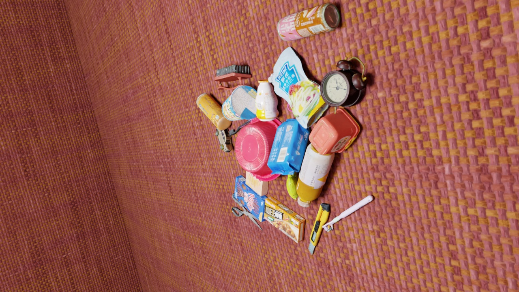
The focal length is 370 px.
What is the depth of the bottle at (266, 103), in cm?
100.2
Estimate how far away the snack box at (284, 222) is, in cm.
110.5
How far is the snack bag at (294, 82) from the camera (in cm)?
90.5
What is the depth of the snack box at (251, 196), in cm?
122.4
